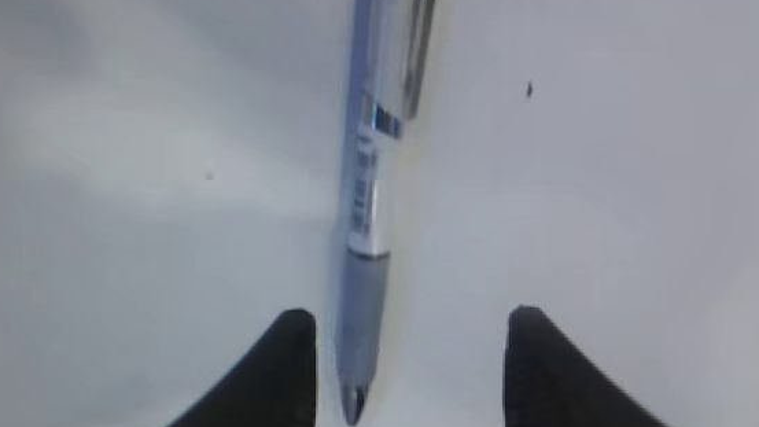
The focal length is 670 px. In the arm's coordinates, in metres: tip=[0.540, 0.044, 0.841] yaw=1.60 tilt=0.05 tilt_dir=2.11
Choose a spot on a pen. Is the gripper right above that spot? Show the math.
Pen: pixel (374, 161)
Going straight down, the gripper lands at: (399, 221)
Gap right in the picture ~ -0.006 m
Gap up in the picture ~ 0.018 m
Picture right, in the arm's axes = (cos(yaw), sin(yaw)) = (cos(1.60), sin(1.60)) = (-0.029, 1.000)
Picture up, in the arm's axes = (-sin(yaw), cos(yaw)) = (-1.000, -0.029)
Move = gap right * picture right + gap up * picture up = -0.006 * (-0.029, 1.000) + 0.018 * (-1.000, -0.029) = (-0.018, -0.007) m
Target = tip + move = (0.540, 0.044) + (-0.018, -0.007) = (0.522, 0.037) m
Length of the move = sqrt((-0.018)**2 + (-0.007)**2) = 0.019 m
Lined up (within 0.02 m)? 0.019 < 0.02, so yes
